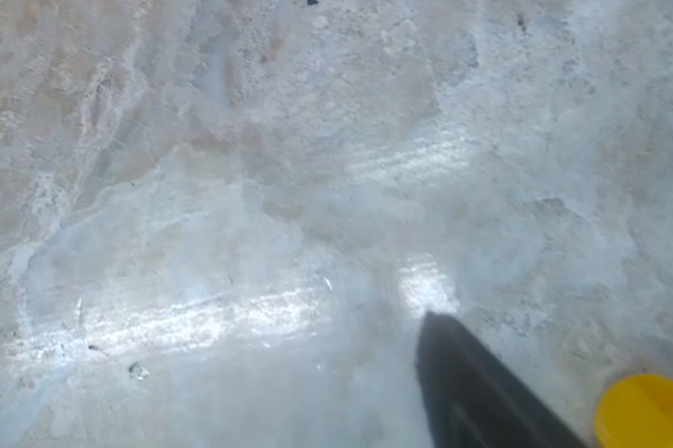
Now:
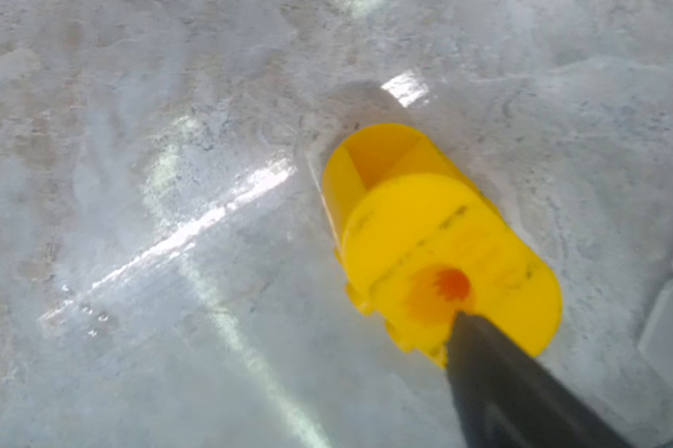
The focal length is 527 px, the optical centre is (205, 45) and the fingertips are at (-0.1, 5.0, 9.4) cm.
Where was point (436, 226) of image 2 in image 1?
out of view
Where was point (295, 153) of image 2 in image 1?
[586, 368]
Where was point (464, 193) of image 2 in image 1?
out of view
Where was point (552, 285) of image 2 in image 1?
out of view
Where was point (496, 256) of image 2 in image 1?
out of view
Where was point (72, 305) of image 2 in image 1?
[353, 406]
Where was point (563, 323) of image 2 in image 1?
out of view
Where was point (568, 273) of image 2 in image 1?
out of view
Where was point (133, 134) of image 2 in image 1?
[468, 298]
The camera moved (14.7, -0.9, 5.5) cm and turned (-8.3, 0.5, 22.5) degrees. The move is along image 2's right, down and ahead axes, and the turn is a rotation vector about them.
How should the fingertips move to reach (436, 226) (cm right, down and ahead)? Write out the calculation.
Match in image 1: out of view, so can't triangulate
Estimated depth ≈ 13.1 cm
Right of the camera ≈ 5.8 cm
Down from the camera ≈ 4.2 cm
From the fingertips = (right, down, depth) − fingertips = (5.8, 4.2, 13.1) − (-0.1, 5.0, 9.4) = (5.9, -0.8, 3.7) cm
Between the fingers? no
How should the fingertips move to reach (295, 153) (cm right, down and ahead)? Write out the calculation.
Match in image 1: (586, 368)
Lens distortion: small
Without the rotation = (586, 368) rotated by (8.3, -0.5, -22.5) degrees = (634, 117)
Shift in x = 634 − 295 = 339 px
Pixels from centre = 634 − 205 = 429 px
Depth = (focal length × move right − pixels from centre × move ahead) / shift = (527 × 14.7 − 429 × 5.5) / 339 = (7746.9 − 2359.5) / 339 = 5387.4 / 339 = 15.9 cm
Right of the camera ≈ 2.7 cm
Down from the camera ≈ 3.1 cm
From the fingertips = (right, down, depth) − fingertips = (2.7, 3.1, 15.9) − (-0.1, 5.0, 9.4) = (2.8, -1.9, 6.5) cm
Between the fingers? no
